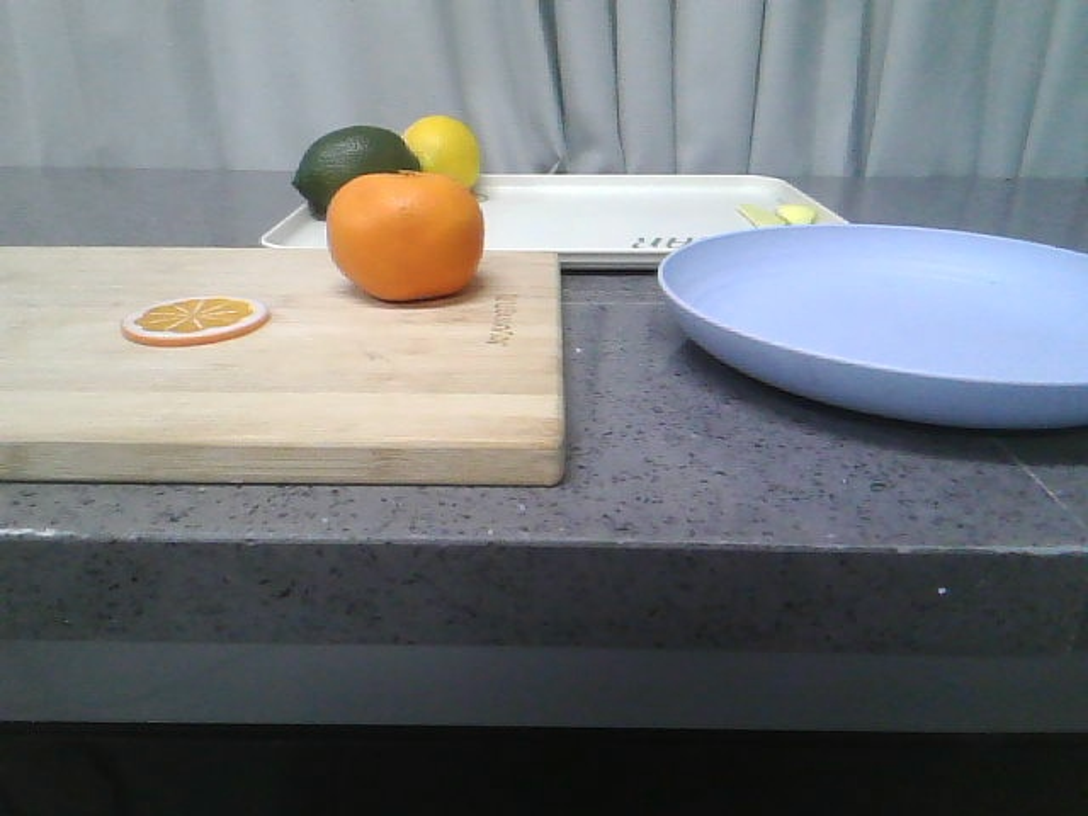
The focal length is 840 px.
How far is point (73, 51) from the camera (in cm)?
79.0
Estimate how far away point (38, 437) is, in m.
0.267
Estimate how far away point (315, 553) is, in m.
0.247
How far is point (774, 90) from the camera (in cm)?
79.9
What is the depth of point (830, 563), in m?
0.247
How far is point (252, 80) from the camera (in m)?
0.819
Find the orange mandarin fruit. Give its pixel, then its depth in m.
(390, 235), 0.367 m
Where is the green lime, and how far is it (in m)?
(339, 155), 0.588 m
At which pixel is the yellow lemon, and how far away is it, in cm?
(441, 145), 64.4 cm
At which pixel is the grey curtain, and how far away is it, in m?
(539, 87), 0.794 m
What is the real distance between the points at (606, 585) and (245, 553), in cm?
10.8
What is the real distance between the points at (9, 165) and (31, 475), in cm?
74.3
